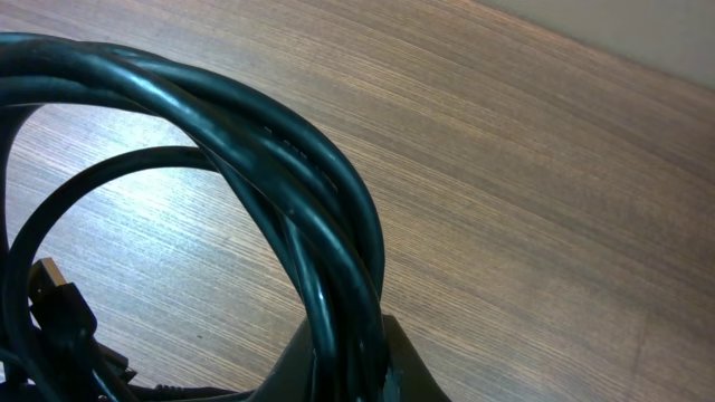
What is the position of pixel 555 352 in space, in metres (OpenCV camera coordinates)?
(0.177, 0.134, 0.315)

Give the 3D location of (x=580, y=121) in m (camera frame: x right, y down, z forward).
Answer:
(0.247, -0.086, 0.392)

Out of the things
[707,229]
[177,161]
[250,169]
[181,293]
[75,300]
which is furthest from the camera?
[707,229]

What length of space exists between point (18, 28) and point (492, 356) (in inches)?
22.40

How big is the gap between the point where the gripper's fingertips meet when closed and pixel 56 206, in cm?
9.6

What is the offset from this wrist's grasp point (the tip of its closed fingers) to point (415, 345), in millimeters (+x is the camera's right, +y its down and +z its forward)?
(52, 89, 214)

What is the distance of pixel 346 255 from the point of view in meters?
0.069

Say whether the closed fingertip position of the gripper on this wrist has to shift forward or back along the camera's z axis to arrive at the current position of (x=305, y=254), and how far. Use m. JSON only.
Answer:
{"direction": "back", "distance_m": 0.023}

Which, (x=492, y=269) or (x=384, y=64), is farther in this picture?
(x=384, y=64)

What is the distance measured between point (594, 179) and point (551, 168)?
47 mm

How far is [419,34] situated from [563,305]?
0.320 m

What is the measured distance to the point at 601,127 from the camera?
0.392 meters

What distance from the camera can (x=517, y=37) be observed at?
421mm

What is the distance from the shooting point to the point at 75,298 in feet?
0.405

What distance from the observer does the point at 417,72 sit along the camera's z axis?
39.6cm

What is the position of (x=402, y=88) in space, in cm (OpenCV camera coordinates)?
(5.2, -11.9, 38.8)

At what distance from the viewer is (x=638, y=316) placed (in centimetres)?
33.1

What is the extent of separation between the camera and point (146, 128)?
0.352 meters

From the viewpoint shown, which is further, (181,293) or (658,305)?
(658,305)

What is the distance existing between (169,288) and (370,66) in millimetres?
295

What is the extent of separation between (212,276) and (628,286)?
383 mm

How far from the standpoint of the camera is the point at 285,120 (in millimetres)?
73

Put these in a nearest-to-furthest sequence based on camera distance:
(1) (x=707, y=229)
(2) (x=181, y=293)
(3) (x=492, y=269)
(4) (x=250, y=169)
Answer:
(4) (x=250, y=169)
(2) (x=181, y=293)
(3) (x=492, y=269)
(1) (x=707, y=229)

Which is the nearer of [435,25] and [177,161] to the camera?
[177,161]

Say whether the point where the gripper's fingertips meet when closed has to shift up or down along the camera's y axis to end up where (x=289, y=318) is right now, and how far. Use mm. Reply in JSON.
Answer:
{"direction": "down", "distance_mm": 66}

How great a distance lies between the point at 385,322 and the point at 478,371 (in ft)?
0.878

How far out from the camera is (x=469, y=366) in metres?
0.306
